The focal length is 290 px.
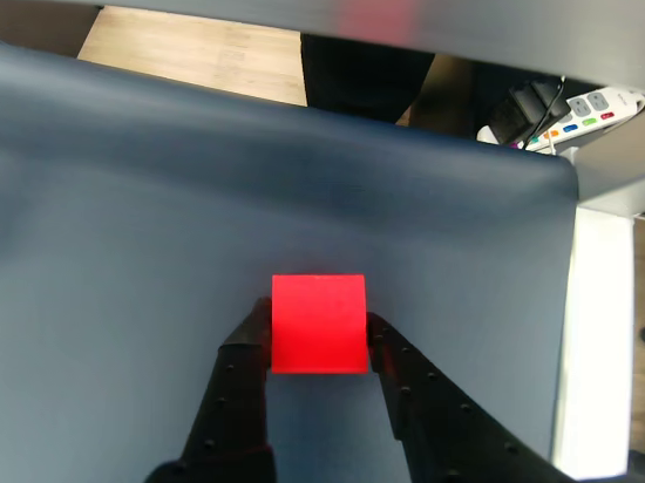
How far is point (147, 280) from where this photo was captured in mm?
147

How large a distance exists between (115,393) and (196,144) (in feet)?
0.440

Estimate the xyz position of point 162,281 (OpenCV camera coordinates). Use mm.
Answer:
(-84, 21, 148)

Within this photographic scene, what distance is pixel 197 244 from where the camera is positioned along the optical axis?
0.151 m

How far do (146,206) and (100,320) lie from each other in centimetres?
6.3

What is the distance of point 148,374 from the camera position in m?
0.143

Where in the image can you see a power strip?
(579, 115)

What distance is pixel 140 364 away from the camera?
0.470 ft

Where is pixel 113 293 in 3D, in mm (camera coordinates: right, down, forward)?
(-109, 27, 146)

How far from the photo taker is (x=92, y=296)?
0.145 m

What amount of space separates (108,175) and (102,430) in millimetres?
130

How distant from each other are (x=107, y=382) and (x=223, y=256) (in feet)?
0.276

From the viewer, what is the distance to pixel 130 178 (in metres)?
0.151

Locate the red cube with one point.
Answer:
(319, 321)

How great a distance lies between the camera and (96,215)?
0.149 m

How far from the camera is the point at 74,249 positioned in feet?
0.481
